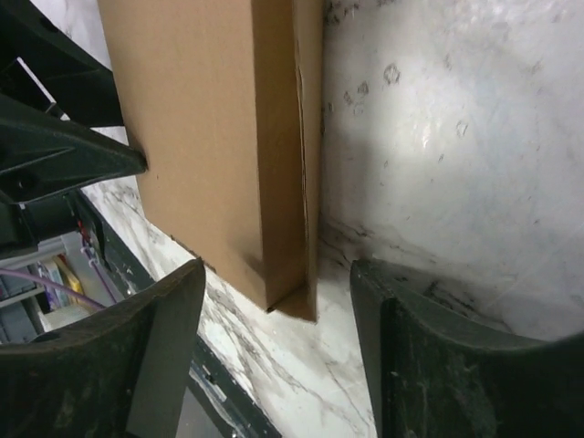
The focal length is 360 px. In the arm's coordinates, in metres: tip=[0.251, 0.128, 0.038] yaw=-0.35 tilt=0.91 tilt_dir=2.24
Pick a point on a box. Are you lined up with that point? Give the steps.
Box: pixel (217, 78)
Spot straight below the gripper: (277, 264)
Gap right in the picture ≈ -0.022 m
Gap up in the picture ≈ 0.072 m
Picture right, in the arm's axes = (cos(yaw), sin(yaw)) = (cos(-0.35), sin(-0.35)) = (0.939, -0.343)
Picture up, in the arm's axes = (-sin(yaw), cos(yaw)) = (0.343, 0.939)
Move = gap right × picture right + gap up × picture up = -0.022 × (0.939, -0.343) + 0.072 × (0.343, 0.939) = (0.004, 0.075) m
New position = tip + move = (0.251, 0.128) + (0.004, 0.075) = (0.255, 0.203) m
Length of the move = √(0.004² + 0.075²) = 0.075 m
Lined up (within 0.02 m)? 0.075 ≥ 0.02, so no
